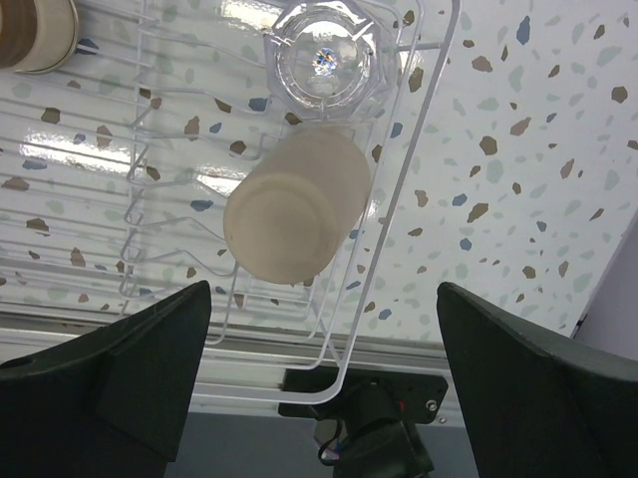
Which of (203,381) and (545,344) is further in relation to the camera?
(203,381)

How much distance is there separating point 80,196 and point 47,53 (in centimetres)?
12.5

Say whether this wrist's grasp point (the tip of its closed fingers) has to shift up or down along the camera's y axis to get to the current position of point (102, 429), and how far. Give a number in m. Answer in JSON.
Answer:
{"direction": "down", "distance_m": 0.019}

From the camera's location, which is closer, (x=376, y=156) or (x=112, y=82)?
(x=112, y=82)

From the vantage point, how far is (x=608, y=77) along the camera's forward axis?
366 millimetres

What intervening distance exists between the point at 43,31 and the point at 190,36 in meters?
0.100

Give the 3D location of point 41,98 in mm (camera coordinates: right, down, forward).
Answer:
(-222, -114, 301)

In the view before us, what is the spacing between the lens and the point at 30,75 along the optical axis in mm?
294

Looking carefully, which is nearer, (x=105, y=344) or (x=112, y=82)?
(x=105, y=344)

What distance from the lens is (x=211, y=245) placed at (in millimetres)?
371

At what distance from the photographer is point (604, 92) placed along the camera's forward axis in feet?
1.219

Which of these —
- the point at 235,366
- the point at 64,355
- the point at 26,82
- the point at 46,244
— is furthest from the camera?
the point at 235,366

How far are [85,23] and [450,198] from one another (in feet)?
1.116

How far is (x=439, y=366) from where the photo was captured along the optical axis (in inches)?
18.69

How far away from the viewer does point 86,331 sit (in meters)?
0.386

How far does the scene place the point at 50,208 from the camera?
33.5 cm

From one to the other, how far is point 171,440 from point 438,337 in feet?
1.286

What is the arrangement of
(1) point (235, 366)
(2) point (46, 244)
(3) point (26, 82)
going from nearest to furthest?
(3) point (26, 82), (2) point (46, 244), (1) point (235, 366)

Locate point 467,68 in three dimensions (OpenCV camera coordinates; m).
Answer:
(0.123, -0.156, 0.343)

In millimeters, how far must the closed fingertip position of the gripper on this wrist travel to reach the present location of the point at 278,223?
59

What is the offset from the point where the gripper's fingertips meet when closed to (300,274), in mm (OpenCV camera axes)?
(-12, -3, 54)

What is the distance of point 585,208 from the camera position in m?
0.420

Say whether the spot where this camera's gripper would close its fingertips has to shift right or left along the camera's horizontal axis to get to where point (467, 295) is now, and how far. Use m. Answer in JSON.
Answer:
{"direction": "right", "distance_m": 0.046}

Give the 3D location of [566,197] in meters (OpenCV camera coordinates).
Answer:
(0.254, -0.050, 0.411)

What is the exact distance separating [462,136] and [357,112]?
0.187 metres

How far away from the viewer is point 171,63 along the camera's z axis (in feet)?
1.004
